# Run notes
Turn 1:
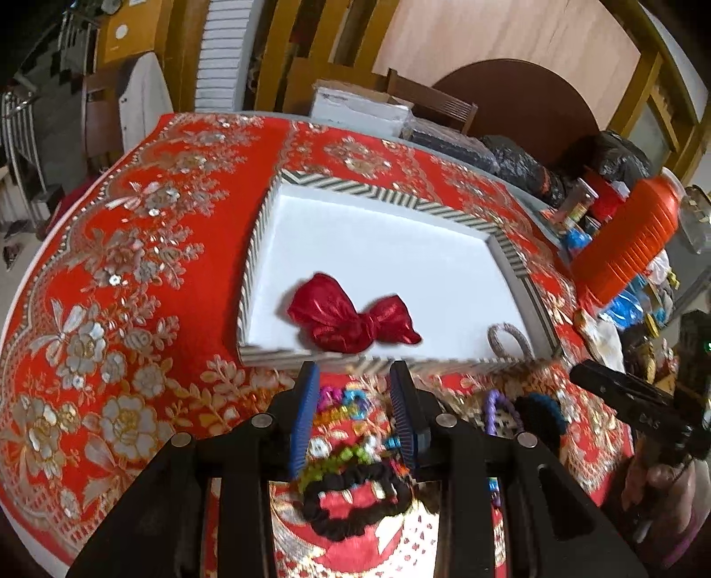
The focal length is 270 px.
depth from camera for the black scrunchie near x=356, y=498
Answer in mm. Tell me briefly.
Roughly 148 millimetres.
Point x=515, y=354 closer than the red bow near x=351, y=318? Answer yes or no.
no
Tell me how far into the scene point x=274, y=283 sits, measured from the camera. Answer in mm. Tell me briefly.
233 millimetres from the camera.
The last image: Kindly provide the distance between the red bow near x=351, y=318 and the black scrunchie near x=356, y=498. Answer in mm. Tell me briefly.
Estimated: 133 millimetres.
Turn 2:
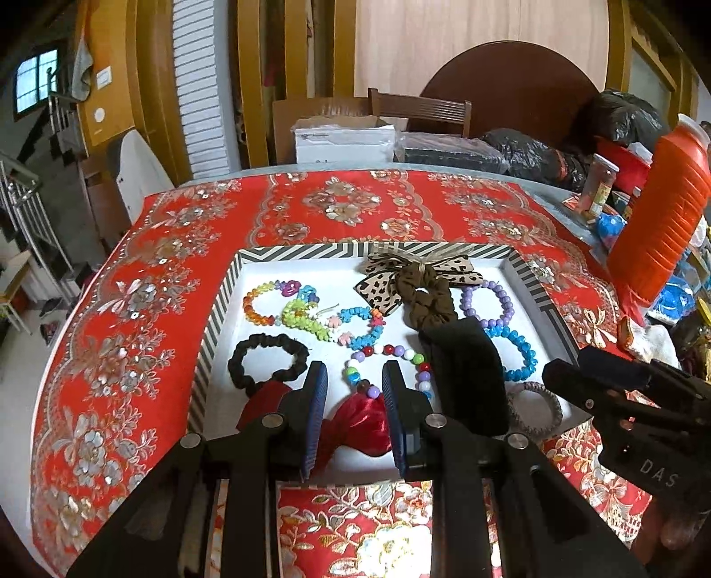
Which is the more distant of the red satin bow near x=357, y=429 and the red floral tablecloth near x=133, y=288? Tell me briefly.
It would be the red floral tablecloth.
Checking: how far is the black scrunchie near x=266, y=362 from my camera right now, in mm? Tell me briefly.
About 223 millimetres.
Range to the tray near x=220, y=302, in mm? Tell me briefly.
229 millimetres, roughly.
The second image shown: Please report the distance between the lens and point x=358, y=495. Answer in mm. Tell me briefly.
About 154 millimetres from the camera.
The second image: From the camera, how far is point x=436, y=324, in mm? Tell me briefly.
Approximately 234 millimetres.
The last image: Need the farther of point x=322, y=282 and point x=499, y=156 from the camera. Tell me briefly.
Point x=499, y=156.
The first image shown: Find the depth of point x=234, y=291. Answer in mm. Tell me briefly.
The depth is 219 millimetres.
